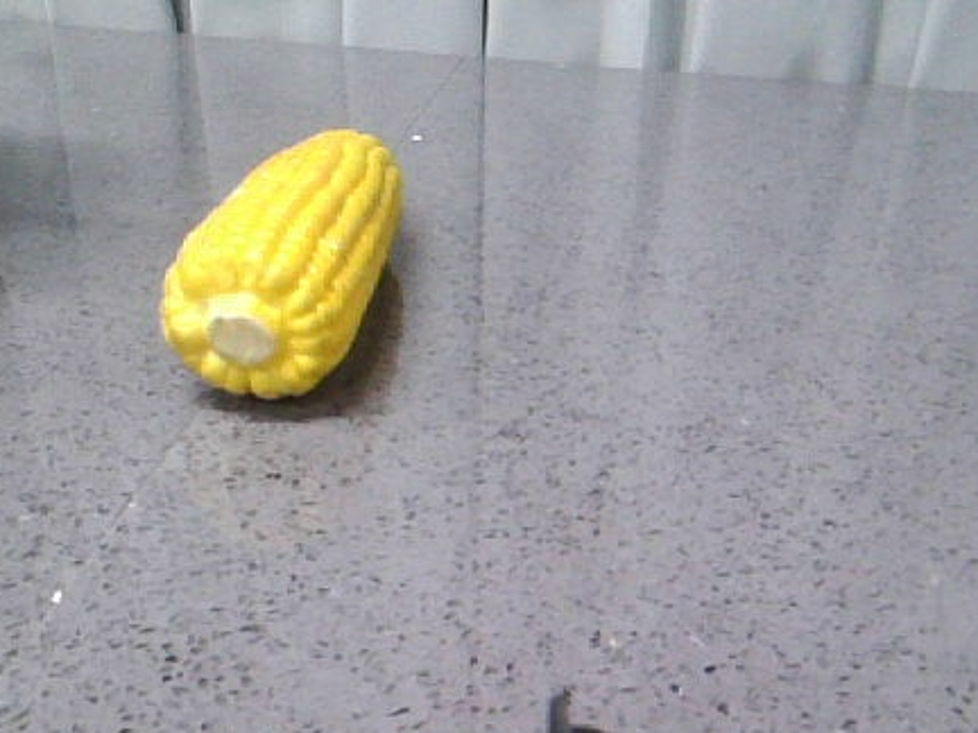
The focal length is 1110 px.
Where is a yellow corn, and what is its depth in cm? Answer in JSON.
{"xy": [272, 277], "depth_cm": 28.1}
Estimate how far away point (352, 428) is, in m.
0.298
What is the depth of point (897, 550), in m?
0.261
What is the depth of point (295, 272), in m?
0.283
